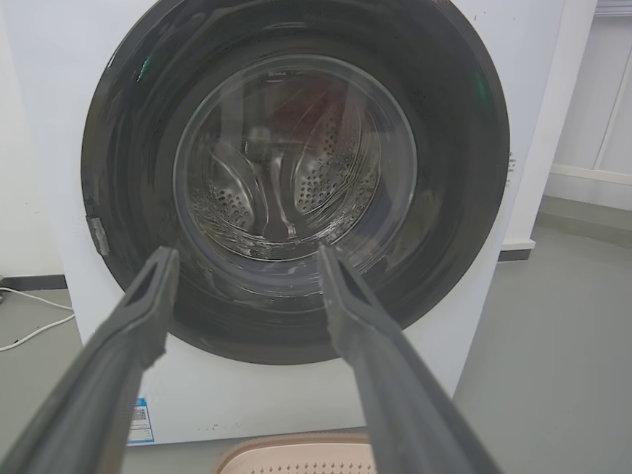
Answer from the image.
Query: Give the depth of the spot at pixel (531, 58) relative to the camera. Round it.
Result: 45 cm
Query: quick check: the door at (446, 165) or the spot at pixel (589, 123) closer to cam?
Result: The door at (446, 165)
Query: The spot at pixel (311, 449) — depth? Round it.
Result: 51 cm
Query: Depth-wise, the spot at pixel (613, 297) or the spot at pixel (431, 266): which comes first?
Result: The spot at pixel (431, 266)
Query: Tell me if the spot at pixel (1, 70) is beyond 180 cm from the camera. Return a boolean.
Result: False
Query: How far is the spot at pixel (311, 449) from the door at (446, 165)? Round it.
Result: 42 cm
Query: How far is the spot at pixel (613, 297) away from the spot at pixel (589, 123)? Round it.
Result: 89 cm
